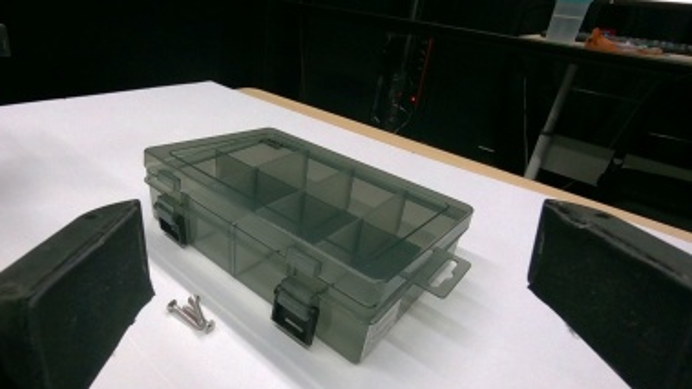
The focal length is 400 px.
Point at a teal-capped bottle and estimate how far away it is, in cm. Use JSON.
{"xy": [572, 13], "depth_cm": 111.2}
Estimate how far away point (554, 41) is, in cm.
115.5
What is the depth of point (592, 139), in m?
1.52
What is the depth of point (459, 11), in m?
1.63
